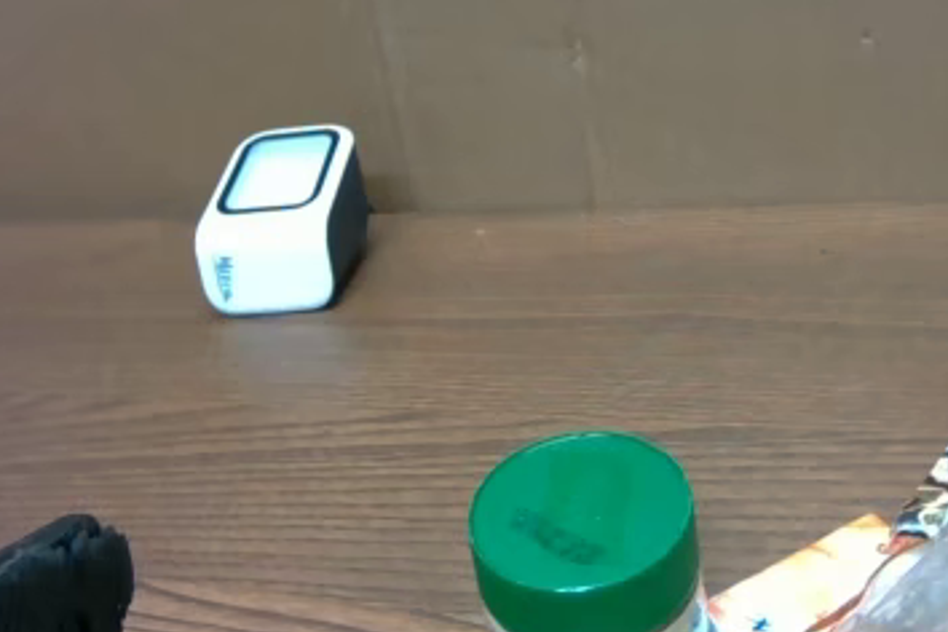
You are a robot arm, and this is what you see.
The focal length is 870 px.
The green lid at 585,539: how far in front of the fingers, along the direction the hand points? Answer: 113mm
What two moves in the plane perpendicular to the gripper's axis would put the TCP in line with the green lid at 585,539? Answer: right 3mm, then down 103mm
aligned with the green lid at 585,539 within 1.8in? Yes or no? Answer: no
